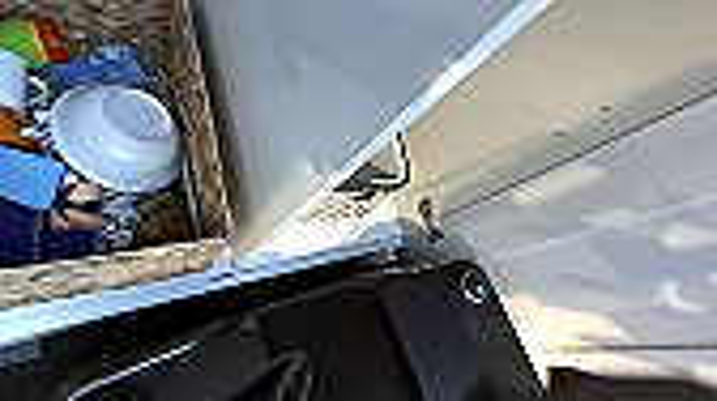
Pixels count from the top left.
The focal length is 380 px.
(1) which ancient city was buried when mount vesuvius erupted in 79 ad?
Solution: pompeii was buried by that eruption, along with nearby herculaneum.
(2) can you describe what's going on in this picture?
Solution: a woven container holding a bunch of colourful odds and ends sits at the upper left, next to some pale flat panels. there's dark, black equipment along the bottom, and patches of light fall across the pale surfaces on the right.
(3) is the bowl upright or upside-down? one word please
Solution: upside-down
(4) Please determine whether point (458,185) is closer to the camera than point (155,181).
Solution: No
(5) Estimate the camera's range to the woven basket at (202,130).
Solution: Roughly 53.6 centimeters.
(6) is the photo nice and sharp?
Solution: no, it's pretty blurry and low-res.
